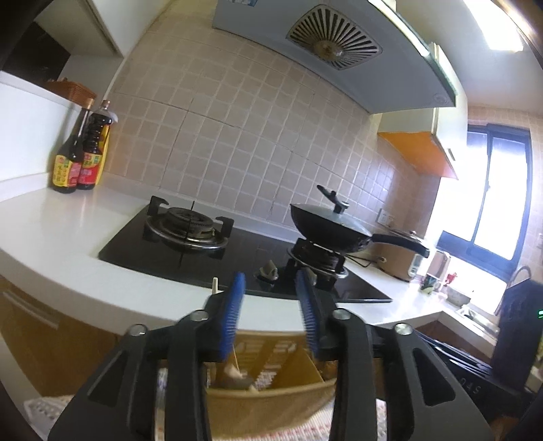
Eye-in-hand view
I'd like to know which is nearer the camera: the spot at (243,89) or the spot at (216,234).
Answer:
The spot at (216,234)
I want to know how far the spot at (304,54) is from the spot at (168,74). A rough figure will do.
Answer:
Approximately 551 millimeters
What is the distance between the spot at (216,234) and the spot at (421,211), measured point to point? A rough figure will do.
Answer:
Approximately 1304 millimeters
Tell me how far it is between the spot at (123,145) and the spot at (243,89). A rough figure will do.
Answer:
Approximately 505 millimeters
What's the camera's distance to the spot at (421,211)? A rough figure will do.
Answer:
Approximately 1136 millimeters
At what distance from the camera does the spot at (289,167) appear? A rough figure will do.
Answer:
Approximately 841 millimeters
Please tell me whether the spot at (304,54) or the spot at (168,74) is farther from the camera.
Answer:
The spot at (304,54)
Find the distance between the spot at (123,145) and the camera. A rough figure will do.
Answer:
Approximately 582 millimeters
